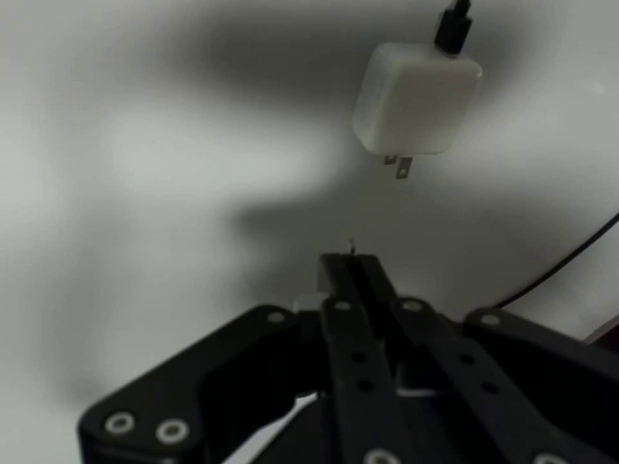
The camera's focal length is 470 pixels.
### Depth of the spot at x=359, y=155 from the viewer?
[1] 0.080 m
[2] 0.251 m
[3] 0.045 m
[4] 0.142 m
[2]

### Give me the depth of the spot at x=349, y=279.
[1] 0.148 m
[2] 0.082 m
[1]

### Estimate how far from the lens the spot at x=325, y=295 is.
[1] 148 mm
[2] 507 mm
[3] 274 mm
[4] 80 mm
[1]

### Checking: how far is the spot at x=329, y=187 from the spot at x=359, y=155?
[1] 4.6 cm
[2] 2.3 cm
[2]

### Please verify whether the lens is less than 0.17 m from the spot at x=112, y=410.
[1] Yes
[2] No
[1]

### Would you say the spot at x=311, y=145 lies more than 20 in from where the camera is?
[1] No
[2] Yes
[1]

